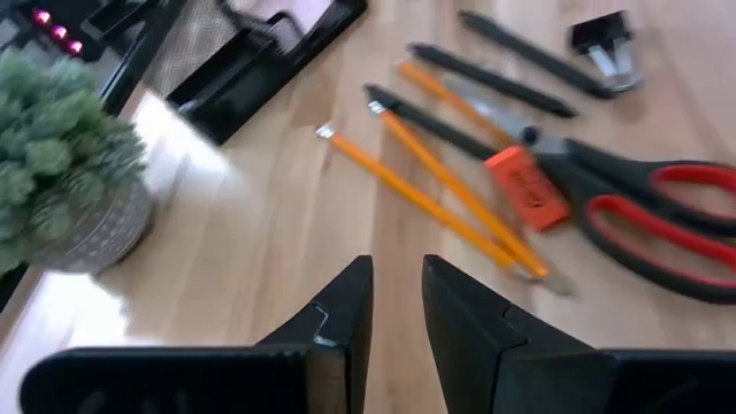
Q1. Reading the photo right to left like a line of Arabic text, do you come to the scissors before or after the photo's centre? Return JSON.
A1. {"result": "before"}

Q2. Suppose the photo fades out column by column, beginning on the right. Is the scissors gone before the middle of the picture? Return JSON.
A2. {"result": "yes"}

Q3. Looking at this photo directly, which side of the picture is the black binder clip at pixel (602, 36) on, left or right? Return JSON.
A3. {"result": "right"}

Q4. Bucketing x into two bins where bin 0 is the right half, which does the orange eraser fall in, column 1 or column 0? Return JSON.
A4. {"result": "column 0"}

